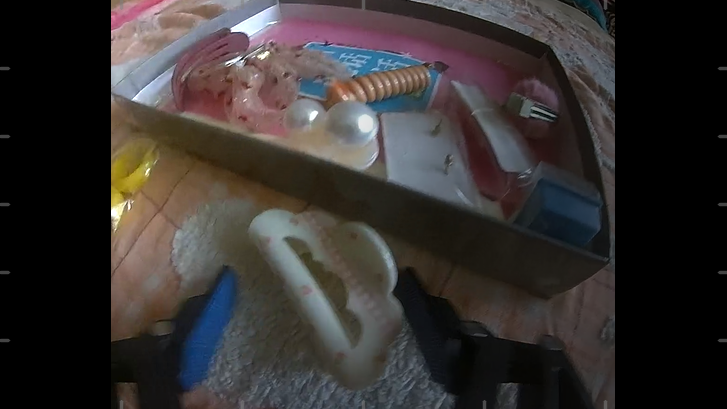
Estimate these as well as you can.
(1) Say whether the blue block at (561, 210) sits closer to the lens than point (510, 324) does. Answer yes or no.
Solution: yes
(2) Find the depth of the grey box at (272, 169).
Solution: about 117 millimeters
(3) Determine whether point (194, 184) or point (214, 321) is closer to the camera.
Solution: point (214, 321)
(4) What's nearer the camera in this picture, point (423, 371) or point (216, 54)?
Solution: point (423, 371)
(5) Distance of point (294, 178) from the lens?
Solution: about 116 millimeters
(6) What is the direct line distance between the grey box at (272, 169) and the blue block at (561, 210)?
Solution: about 117 millimeters
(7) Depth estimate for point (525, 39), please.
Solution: about 207 millimeters
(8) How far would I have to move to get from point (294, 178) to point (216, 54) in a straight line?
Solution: about 158 millimeters
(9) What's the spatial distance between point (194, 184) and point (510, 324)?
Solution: about 176 millimeters
